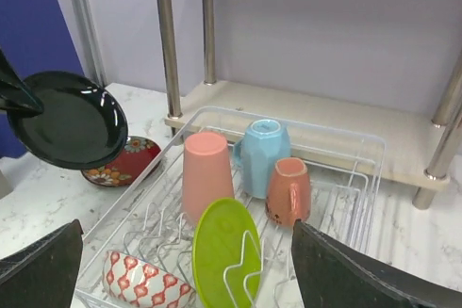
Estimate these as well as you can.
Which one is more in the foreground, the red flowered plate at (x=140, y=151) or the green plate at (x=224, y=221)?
The green plate sits closer.

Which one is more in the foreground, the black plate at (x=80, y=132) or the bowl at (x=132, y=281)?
The bowl sits closer.

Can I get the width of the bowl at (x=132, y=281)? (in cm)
Around 4.8 centimeters across.

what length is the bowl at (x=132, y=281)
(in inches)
I'd say 4.0 inches.

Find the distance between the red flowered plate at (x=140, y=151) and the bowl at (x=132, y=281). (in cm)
Estimated: 40.2 centimeters.

